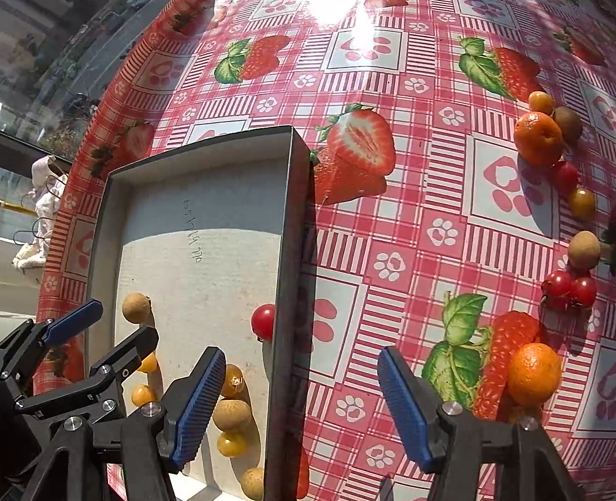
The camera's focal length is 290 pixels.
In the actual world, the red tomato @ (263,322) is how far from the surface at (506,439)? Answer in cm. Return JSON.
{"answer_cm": 14.2}
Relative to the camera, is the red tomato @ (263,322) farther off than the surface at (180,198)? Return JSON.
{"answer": false}
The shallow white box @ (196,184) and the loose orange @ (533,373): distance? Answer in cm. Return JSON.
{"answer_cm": 27.6}
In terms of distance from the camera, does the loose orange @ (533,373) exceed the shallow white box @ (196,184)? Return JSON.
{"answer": false}
